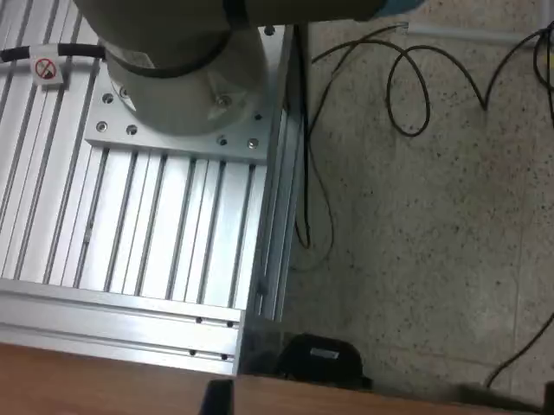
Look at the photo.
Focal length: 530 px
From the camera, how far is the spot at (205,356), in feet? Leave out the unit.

1.6

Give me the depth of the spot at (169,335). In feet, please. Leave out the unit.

1.6

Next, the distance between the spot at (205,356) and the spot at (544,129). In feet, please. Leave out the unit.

3.9

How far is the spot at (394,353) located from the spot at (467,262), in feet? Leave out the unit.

0.9

